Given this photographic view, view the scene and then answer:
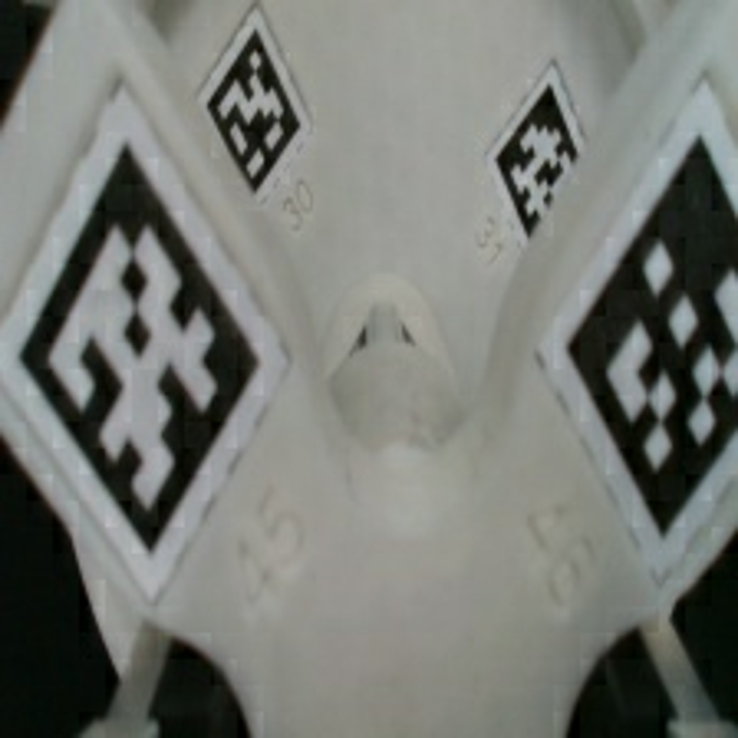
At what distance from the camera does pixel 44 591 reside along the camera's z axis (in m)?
0.19

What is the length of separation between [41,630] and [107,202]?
0.610ft

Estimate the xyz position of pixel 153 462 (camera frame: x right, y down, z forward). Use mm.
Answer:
(-22, 6, 52)

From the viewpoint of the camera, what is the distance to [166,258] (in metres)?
0.05

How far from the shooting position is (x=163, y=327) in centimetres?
5.0

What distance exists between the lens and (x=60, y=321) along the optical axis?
49 mm

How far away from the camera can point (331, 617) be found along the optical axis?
55 millimetres

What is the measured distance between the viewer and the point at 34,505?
18.5cm

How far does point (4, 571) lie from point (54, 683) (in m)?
0.03

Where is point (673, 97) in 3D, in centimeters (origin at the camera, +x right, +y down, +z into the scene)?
(2.7, -1.3, 4.7)

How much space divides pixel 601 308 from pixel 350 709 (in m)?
0.04

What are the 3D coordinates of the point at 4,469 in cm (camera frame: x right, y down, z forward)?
(-12.9, 2.1, 18.2)

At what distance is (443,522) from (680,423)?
24mm

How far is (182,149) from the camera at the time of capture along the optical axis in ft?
0.16

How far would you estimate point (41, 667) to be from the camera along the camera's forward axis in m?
0.19

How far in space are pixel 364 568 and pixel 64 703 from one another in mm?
193

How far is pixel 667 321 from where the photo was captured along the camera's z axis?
0.164ft

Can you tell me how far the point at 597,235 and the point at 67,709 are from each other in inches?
8.56
